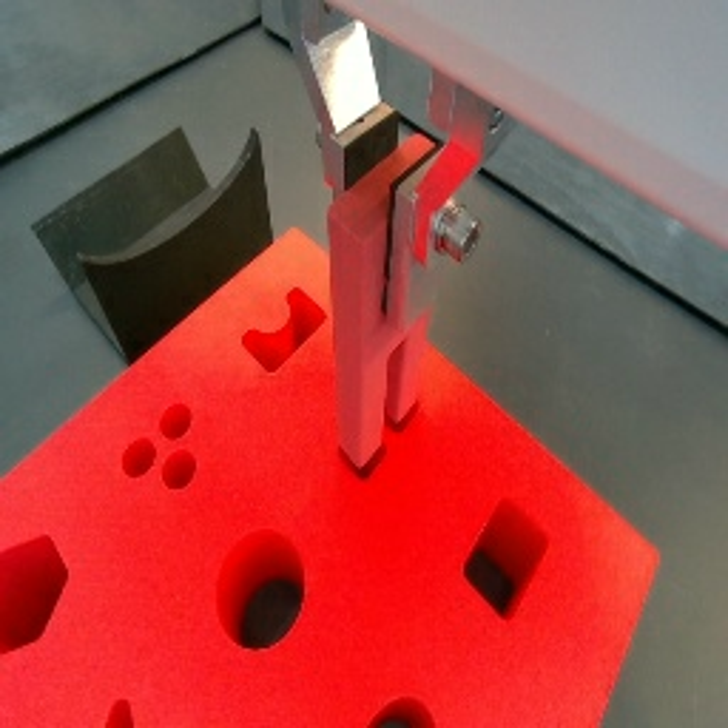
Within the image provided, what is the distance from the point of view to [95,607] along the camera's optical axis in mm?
171

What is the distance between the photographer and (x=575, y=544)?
0.610 feet

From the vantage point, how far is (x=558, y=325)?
305mm

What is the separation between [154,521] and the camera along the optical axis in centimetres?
18.7

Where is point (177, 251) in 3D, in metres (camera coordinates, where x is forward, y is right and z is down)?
(0.263, -0.105, -0.051)

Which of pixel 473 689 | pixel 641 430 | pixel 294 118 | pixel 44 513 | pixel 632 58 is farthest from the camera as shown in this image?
pixel 294 118

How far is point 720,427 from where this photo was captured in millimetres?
271

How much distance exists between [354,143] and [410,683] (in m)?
0.140

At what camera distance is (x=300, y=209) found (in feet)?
1.157

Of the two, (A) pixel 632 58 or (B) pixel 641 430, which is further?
(B) pixel 641 430

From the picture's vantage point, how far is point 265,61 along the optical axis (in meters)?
0.459

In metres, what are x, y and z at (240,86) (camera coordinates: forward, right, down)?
(0.437, -0.114, -0.208)

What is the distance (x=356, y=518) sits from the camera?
19.0 centimetres

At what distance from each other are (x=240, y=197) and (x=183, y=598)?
7.35 inches

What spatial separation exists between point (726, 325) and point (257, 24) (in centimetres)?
49.2

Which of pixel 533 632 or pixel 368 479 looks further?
pixel 368 479

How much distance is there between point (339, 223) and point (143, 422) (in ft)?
0.459

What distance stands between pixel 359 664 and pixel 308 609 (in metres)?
0.024

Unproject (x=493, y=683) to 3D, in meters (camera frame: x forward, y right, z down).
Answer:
(0.161, 0.050, 0.087)

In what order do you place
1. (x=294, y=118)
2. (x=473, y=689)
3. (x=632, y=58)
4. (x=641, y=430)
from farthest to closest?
1. (x=294, y=118)
2. (x=641, y=430)
3. (x=473, y=689)
4. (x=632, y=58)

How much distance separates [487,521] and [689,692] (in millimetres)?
118

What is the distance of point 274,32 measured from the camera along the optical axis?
0.474 m

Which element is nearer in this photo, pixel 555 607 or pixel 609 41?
pixel 609 41
